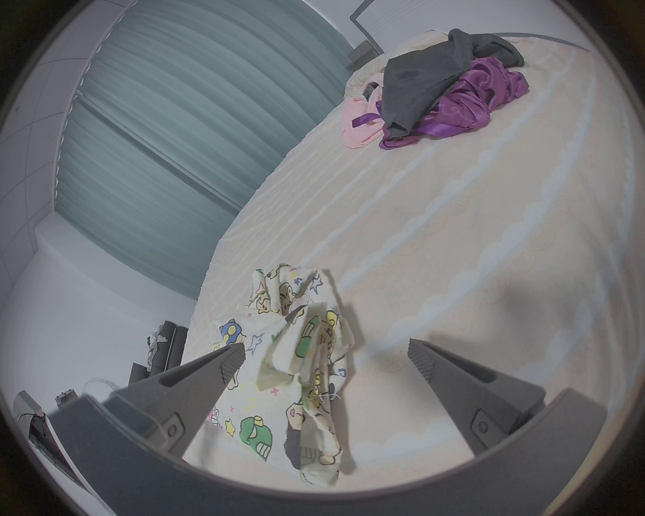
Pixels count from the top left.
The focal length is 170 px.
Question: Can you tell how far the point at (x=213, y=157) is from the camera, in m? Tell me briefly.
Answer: Somewhere near 1.180 meters.

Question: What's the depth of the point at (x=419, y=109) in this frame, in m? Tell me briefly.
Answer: Estimated at 0.176 meters.

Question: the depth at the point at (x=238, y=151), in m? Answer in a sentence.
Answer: It's 1.211 meters away.

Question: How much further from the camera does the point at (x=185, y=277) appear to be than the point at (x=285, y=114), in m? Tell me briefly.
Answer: Just about 0.686 meters.

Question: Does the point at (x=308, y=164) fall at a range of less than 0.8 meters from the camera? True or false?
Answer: true

